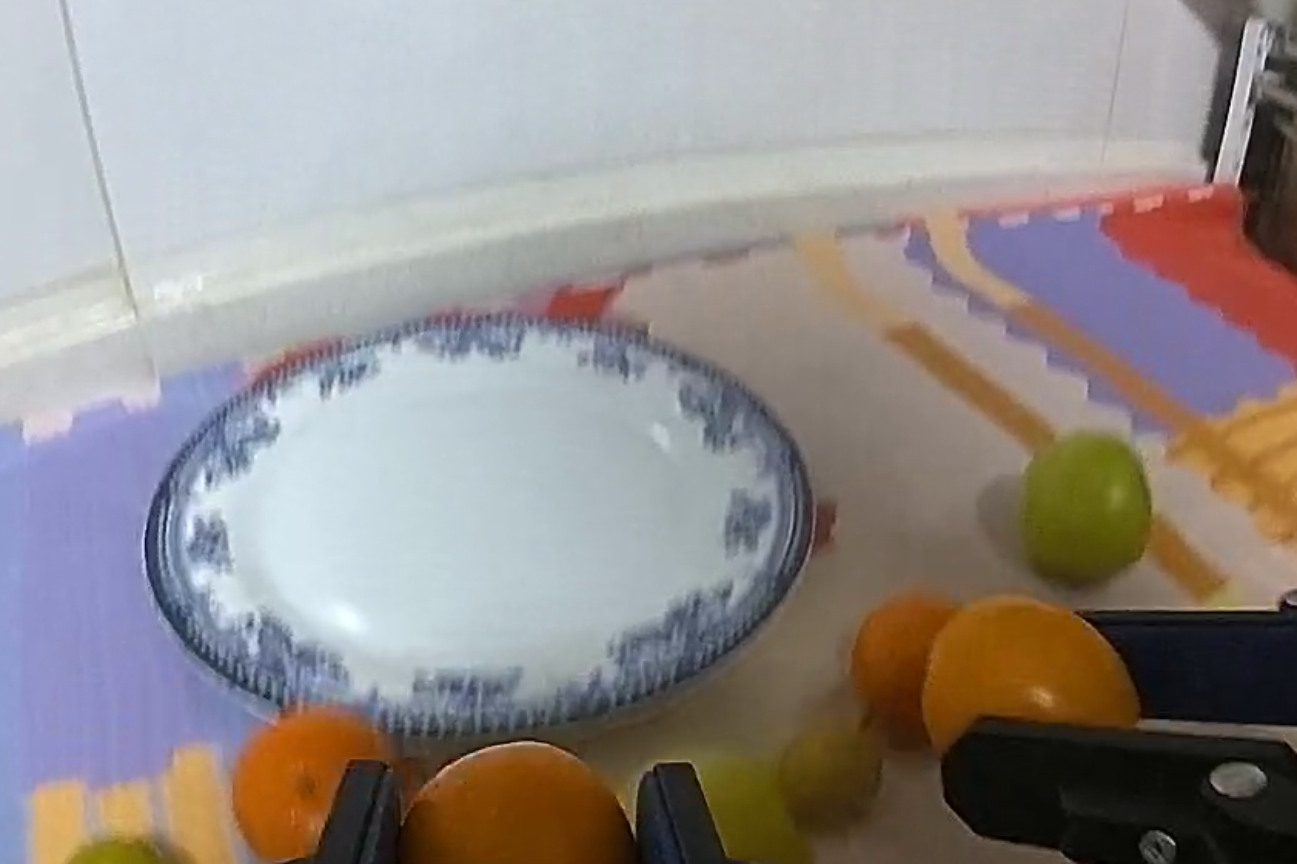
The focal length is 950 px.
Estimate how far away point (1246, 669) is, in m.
0.118
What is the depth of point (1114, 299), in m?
0.435
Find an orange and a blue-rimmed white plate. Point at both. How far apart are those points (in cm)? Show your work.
Orange: at (515, 847), depth ≈ 11.2 cm
Blue-rimmed white plate: at (455, 527), depth ≈ 30.9 cm
Difference in the image plane ≈ 4.8 cm
Depth difference = 30.9 - 11.2 = 19.7 cm
Total distance = √(difference in the image plane² + depth difference²) = √(4.8² + 19.7²) = 20.3 cm
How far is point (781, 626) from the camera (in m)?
0.273
